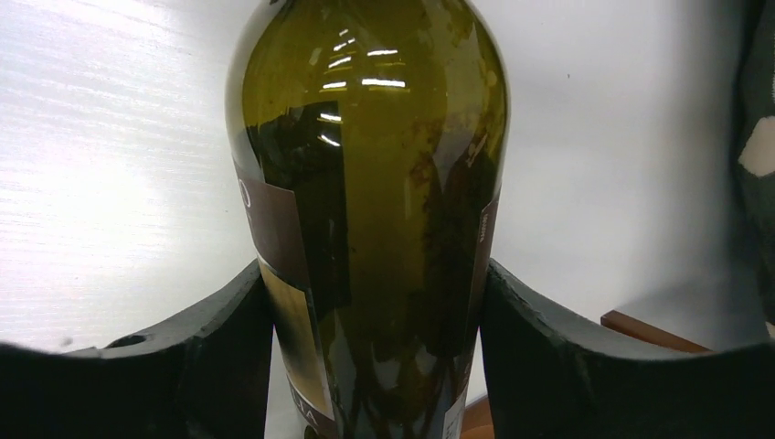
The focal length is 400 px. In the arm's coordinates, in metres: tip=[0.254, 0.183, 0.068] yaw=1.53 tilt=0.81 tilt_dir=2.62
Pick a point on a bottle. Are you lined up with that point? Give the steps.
Bottle: pixel (366, 91)
Where the gripper would land if lowered vertically: (329, 233)
Error right in the picture ≈ -0.029 m, after correcting for the viewing angle (in raw pixels, the point is right of the landing spot)
Error up in the picture ≈ 0.055 m
Picture right, in the arm's axes = (cos(yaw), sin(yaw)) = (cos(1.53), sin(1.53)) = (0.041, 0.999)
Picture up, in the arm's axes = (-sin(yaw), cos(yaw)) = (-0.999, 0.041)
Move = error right * picture right + error up * picture up = -0.029 * (0.041, 0.999) + 0.055 * (-0.999, 0.041) = (-0.056, -0.027) m
Target = tip + move = (0.254, 0.183) + (-0.056, -0.027) = (0.198, 0.156) m
Distance to move = sqrt((-0.056)^2 + (-0.027)^2) = 0.062 m
Lined up (within 0.02 m)? 0.062 >= 0.02, so no
